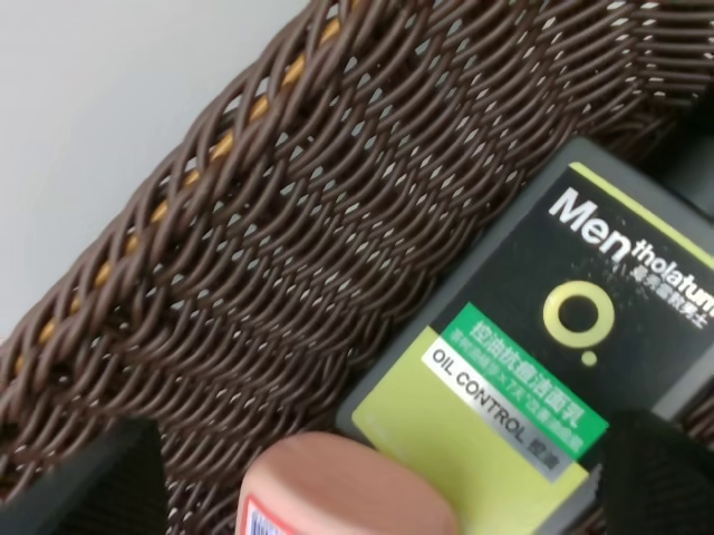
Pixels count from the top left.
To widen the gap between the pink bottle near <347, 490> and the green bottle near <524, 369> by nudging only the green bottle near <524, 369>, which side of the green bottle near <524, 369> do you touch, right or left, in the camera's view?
left

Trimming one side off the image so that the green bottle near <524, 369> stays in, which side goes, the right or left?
left

